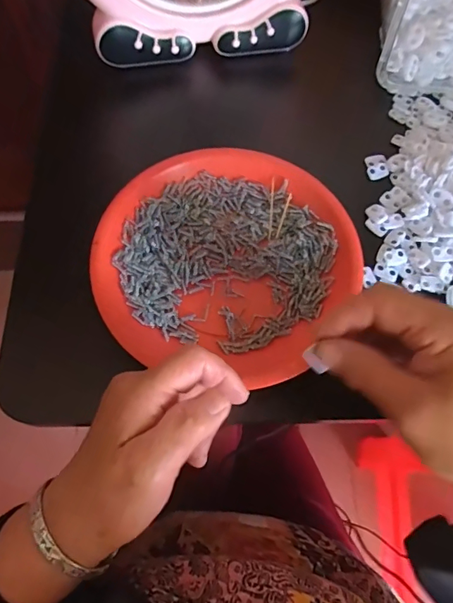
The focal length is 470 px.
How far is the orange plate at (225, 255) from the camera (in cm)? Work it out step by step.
Endpoints: (88, 268), (363, 268)
Physical size: about 20.9 cm
Size in pixels = 363 - 88 = 275 px
Depth = focal length * physical size / size in pixels = 470 * 20.9 / 275 = 35.7 cm
